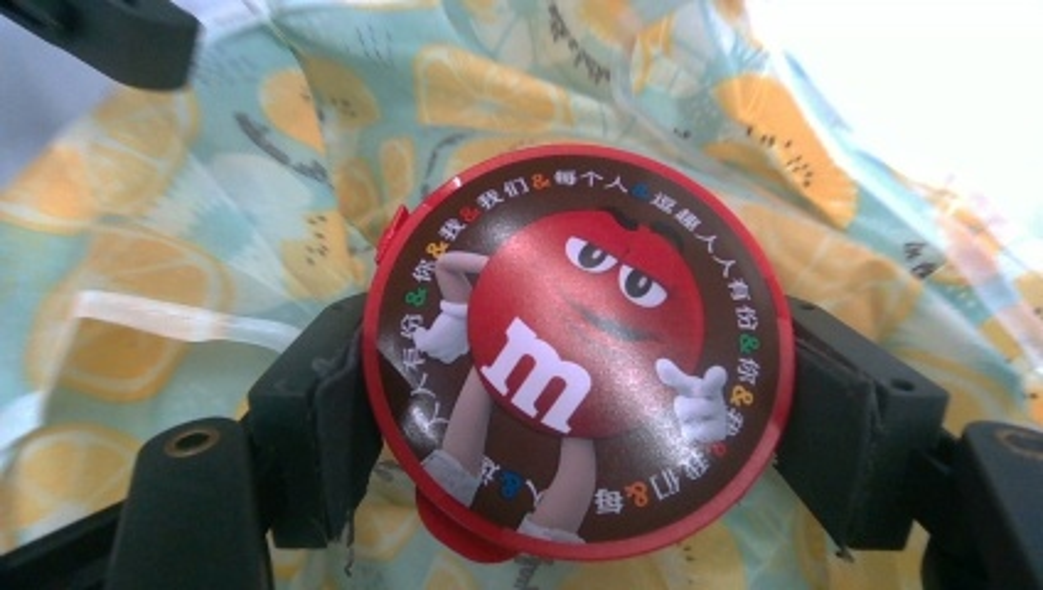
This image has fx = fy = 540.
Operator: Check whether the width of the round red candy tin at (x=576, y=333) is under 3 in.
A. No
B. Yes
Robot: B
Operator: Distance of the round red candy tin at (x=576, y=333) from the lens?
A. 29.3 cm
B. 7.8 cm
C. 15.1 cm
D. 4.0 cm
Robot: B
